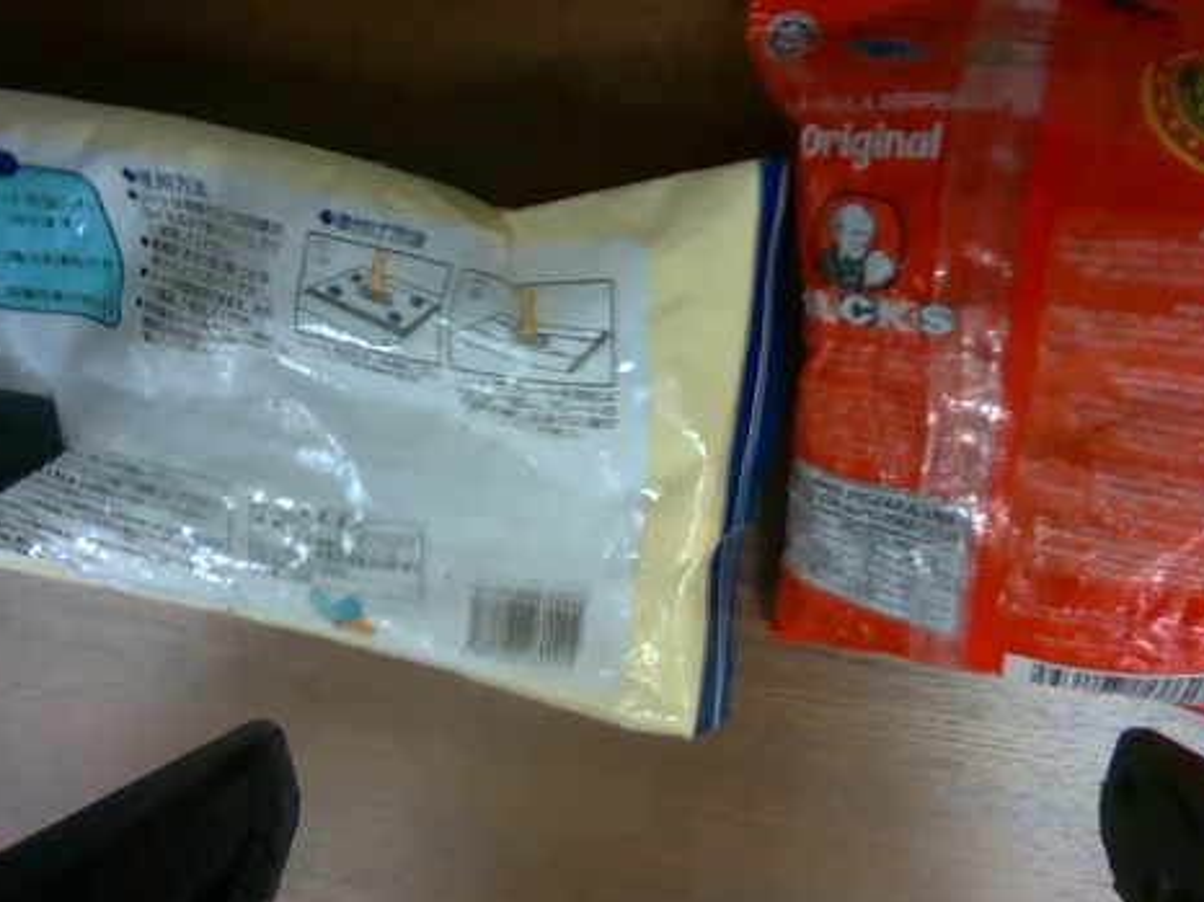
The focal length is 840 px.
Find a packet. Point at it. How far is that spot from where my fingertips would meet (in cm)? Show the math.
Where the fingertips would meet: at (693, 770), depth ≈ 9.5 cm
Packet: at (412, 391), depth ≈ 16.8 cm
Ahead = object depth - fingertip depth = 16.8 - 9.5 = 7.3 cm
Right of the fingertips ≈ -5.7 cm
Down from the fingertips ≈ -4.9 cm
Straight-line distance = sqrt(ahead^2 + right^2 + down^2) = sqrt(7.3^2 + (-5.7)^2 + (-4.9)^2) = 10.5 cm
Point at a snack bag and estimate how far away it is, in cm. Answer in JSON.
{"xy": [1120, 182], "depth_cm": 12.5}
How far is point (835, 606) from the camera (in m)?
0.186
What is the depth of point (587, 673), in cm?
18.8
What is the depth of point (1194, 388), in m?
0.127
